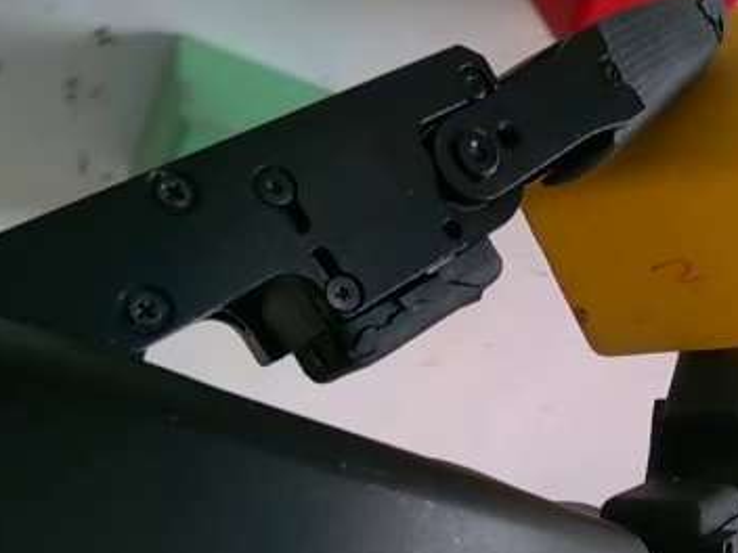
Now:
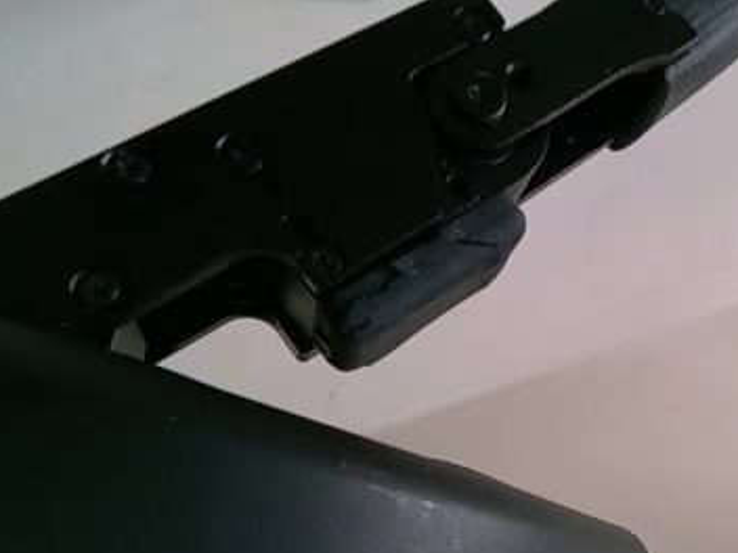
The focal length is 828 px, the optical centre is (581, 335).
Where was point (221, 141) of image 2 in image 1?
on the gripper
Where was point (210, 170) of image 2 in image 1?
on the gripper
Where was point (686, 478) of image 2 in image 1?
out of view
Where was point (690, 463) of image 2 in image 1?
out of view
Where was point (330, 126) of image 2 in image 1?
on the gripper
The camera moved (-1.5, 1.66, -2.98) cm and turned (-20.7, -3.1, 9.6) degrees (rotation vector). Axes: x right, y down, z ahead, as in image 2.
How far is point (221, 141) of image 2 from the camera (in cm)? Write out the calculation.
Match in image 1: it moves with the camera, so can't triangulate
Depth by eye ≈ 7.7 cm
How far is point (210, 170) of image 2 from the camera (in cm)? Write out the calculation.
Match in image 1: it moves with the camera, so can't triangulate
Depth by eye ≈ 7.6 cm
